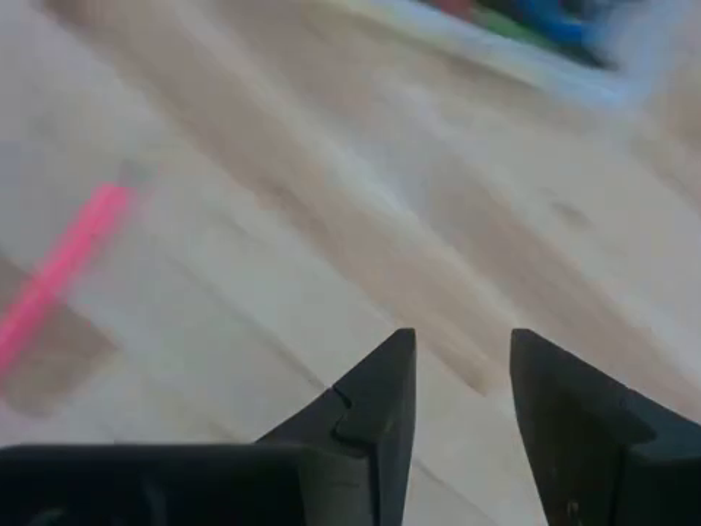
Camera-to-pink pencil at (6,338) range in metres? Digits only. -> 0.199
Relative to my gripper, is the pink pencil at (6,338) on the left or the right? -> left
